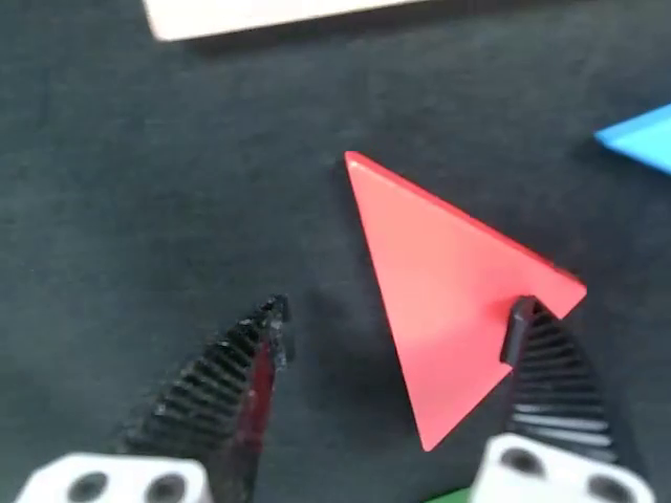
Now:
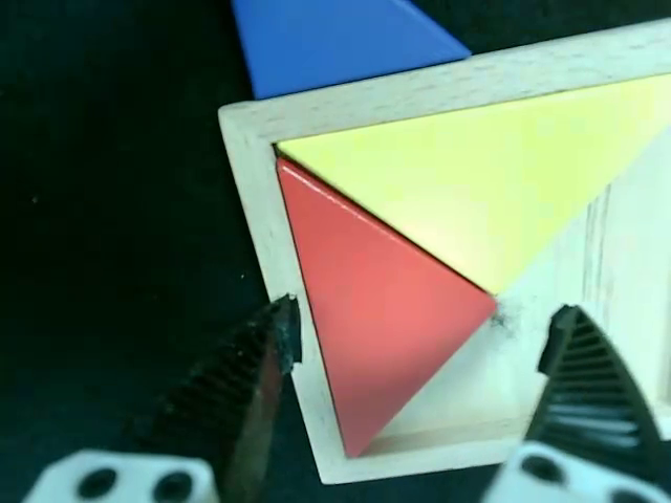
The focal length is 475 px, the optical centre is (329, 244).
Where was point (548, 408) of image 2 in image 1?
on the gripper
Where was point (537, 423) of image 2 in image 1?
on the gripper
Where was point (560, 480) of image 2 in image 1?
on the gripper
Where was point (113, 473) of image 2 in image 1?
on the gripper
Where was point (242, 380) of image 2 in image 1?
on the gripper
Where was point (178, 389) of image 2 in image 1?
on the gripper
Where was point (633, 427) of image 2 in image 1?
on the gripper
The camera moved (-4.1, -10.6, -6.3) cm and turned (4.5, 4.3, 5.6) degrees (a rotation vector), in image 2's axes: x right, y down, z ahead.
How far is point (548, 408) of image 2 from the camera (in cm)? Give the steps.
In image 1: it moves with the camera, so can't triangulate
Depth ≈ 8.7 cm
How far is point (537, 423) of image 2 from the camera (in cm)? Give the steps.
In image 1: it moves with the camera, so can't triangulate
Depth ≈ 8.4 cm
